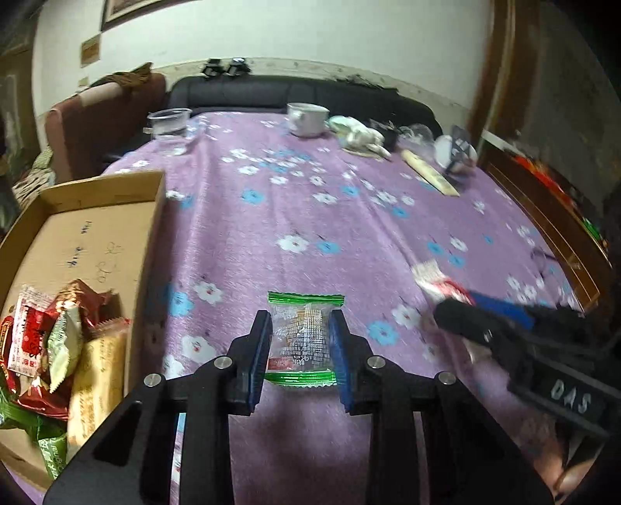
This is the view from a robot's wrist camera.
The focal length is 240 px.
1. Tell me the distance from the viewpoint to the cardboard box located at column 151, row 233. Use cm. Leave out the unit.
16.6
2. Tell me the distance from the viewpoint to the purple flowered counter located at column 311, row 218. Use cm. Leave out the unit.
25.2
3. Tell me the distance from the viewpoint to the spot at column 280, row 329. Use cm. Leave out the unit.
11.7
4. Tell me the distance from the viewpoint to the spot at column 230, row 279. Use cm. Leave out the unit.
17.9
5. Tell me the distance from the viewpoint to the spot at column 377, row 366. Use cm. Leave out the unit.
7.5
